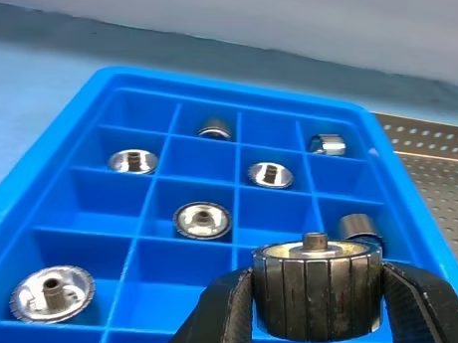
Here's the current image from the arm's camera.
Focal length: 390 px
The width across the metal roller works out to 3 centimetres.
